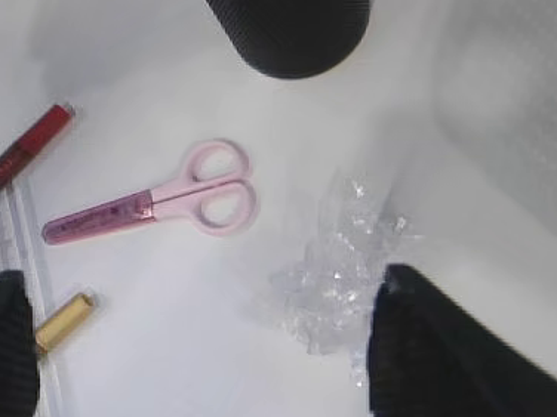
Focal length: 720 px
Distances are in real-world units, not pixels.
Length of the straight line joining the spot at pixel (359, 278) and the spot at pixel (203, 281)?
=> 0.080 m.
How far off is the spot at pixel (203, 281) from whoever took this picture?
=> 0.382 m.
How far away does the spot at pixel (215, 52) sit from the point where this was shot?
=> 0.416 m.
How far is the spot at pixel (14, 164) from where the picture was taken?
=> 0.417 m.
